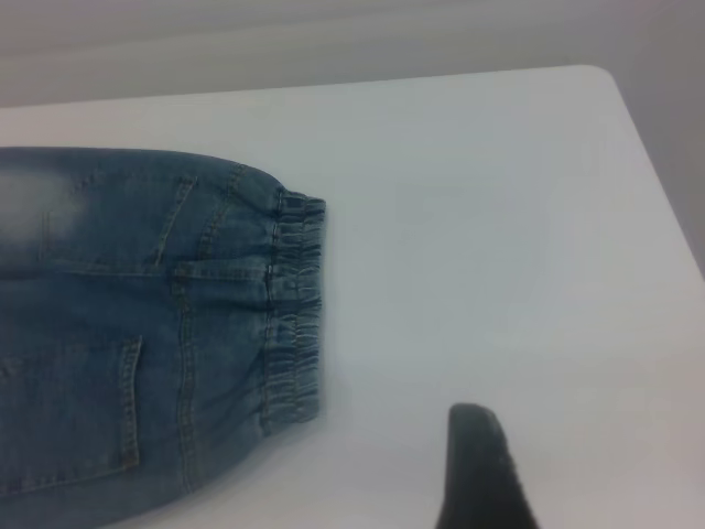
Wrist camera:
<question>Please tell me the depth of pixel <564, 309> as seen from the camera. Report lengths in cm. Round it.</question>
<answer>Somewhere near 50 cm.</answer>
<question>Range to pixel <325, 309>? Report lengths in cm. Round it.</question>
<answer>53 cm.</answer>
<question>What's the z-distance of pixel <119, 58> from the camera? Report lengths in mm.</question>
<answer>It's roughly 766 mm from the lens.</answer>
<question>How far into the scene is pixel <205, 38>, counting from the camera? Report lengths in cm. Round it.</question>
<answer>74 cm or so.</answer>
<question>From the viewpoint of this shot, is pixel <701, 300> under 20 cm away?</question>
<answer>no</answer>
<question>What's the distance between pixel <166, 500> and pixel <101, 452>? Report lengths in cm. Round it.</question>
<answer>Approximately 6 cm.</answer>
